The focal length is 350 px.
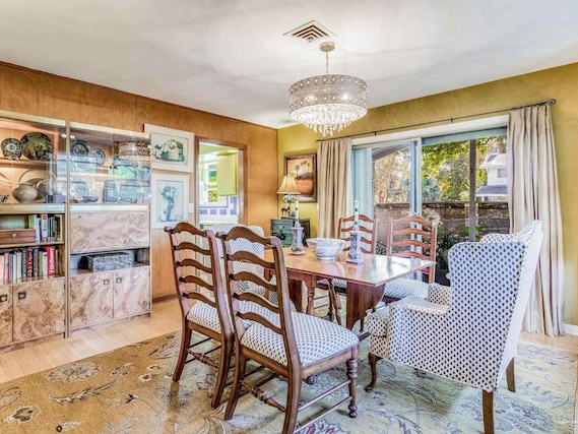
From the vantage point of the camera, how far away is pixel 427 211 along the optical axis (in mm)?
4277

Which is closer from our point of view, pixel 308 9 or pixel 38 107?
pixel 308 9

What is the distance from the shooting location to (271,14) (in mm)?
2251

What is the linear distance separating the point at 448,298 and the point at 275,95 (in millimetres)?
2729

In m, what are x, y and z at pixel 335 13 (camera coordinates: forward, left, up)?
(2.25, -0.30, 1.32)

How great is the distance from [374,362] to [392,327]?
0.36m

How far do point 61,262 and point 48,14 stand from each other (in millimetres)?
1999

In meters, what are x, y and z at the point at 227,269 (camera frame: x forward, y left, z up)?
(1.73, 0.31, -0.26)

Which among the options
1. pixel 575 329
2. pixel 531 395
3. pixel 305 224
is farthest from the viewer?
pixel 305 224

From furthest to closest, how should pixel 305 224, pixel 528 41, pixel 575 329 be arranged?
pixel 305 224
pixel 575 329
pixel 528 41

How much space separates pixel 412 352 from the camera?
190cm

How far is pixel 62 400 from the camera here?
2019mm

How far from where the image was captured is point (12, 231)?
2.81 meters

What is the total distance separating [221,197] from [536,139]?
15.6 ft

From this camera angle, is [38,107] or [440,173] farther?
[440,173]

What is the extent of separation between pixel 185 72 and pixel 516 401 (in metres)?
3.54

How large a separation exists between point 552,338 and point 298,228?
96.9 inches

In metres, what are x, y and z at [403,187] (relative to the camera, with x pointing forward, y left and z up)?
(4.43, -1.45, 0.37)

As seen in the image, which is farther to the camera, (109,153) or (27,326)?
(109,153)

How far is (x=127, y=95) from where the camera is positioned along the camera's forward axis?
378cm

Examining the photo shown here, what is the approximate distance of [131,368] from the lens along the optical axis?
2446 mm

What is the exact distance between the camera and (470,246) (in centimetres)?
161

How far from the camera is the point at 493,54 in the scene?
291cm
